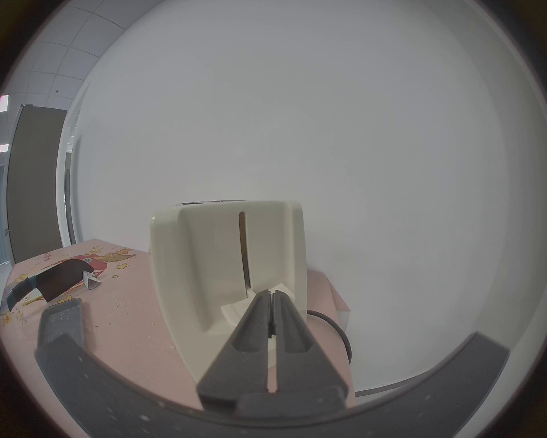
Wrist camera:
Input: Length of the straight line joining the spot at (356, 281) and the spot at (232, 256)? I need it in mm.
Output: The distance of the spot at (356, 281) from the spot at (232, 256) is about 344 millimetres.
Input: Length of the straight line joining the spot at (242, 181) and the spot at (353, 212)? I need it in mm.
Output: The distance of the spot at (242, 181) from the spot at (353, 212) is about 255 millimetres.
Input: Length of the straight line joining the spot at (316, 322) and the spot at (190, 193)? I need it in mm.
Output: The distance of the spot at (316, 322) from the spot at (190, 193) is about 385 millimetres.
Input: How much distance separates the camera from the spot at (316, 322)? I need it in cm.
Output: Along the camera's viewing axis, the spot at (316, 322) is 17.1 centimetres out.
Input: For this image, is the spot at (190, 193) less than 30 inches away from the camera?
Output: Yes.
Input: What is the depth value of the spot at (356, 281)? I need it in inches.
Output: From where the picture was taken, the spot at (356, 281) is about 12.5 inches away.
